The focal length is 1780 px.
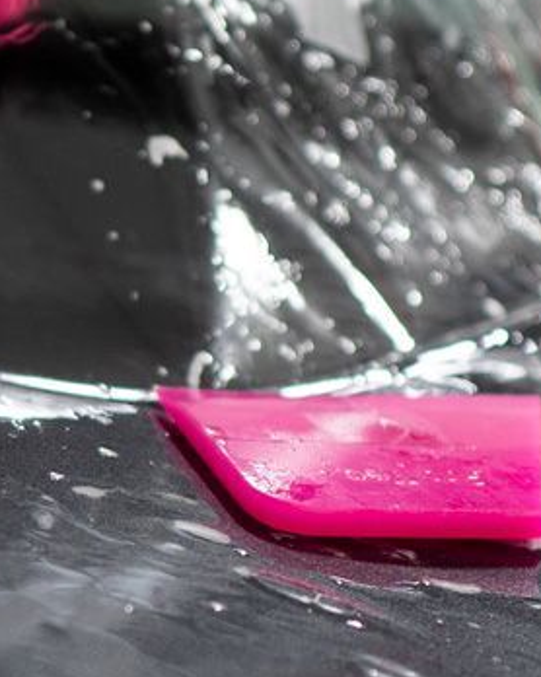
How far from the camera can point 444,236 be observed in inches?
34.6

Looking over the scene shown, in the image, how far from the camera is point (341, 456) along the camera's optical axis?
2.14ft

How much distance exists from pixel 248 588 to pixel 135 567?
1.4 inches

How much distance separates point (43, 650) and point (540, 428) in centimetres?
26

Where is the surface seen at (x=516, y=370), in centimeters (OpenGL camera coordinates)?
(11, -1, -80)

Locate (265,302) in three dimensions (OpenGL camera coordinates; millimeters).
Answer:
(-2, 16, -788)

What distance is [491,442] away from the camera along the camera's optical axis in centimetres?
67

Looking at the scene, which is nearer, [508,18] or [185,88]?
[185,88]

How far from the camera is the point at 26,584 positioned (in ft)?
1.74

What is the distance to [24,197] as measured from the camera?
2.54ft

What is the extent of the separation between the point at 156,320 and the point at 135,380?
0.04m

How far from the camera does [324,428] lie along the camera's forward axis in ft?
2.23

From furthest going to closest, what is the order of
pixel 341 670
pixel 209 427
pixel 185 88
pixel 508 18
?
1. pixel 508 18
2. pixel 185 88
3. pixel 209 427
4. pixel 341 670

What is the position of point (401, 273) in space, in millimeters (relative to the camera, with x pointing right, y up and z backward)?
(62, 31, -842)

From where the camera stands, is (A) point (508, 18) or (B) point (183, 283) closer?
(B) point (183, 283)

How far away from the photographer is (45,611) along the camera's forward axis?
52cm

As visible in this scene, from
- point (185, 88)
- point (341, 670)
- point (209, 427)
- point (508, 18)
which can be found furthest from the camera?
point (508, 18)

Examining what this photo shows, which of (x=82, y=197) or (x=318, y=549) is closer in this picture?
(x=318, y=549)

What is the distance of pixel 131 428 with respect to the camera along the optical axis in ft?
2.24

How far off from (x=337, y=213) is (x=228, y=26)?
105mm

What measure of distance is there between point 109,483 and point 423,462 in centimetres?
12

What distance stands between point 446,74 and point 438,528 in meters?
0.38

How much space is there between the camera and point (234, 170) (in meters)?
0.81
